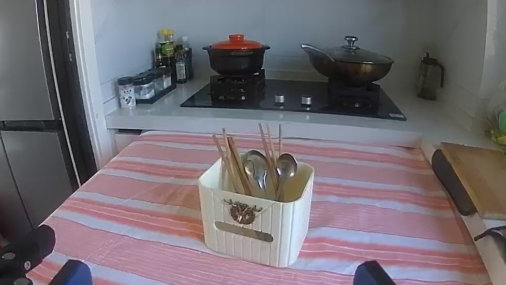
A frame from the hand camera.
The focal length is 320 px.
Report the point-to-point distance between the wok at <357, 67> and the metal spoon at <285, 165>. Taking depth into account, the wok at <357, 67> and the metal spoon at <285, 165> are 63.0 cm apart.
From this vantage point, how far off is the wok at <357, 67>? The camera's distance to the wok at <357, 67> comes out to 92.3 cm.
Camera-to-metal spoon at <285, 165> range? The camera sees the metal spoon at <285, 165> at a depth of 49.7 cm.
What's the actual width across the red-lidded pot? The width of the red-lidded pot is 20.2 cm.
